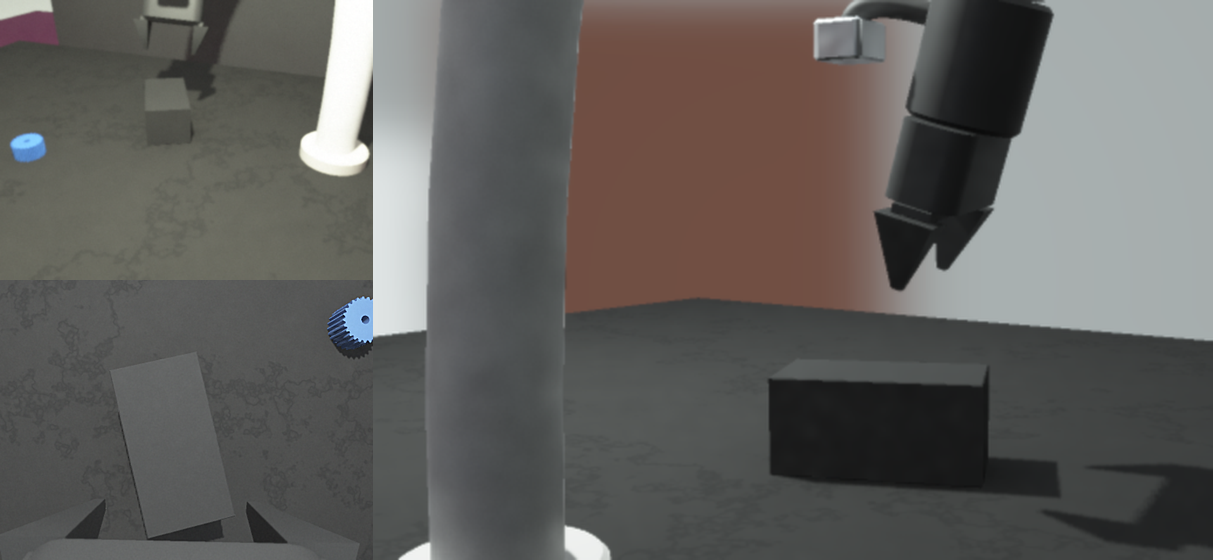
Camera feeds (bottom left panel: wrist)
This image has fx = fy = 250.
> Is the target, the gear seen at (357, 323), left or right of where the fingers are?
Pretty sure it's right.
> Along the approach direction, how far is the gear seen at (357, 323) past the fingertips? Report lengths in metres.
0.145m along the approach axis.
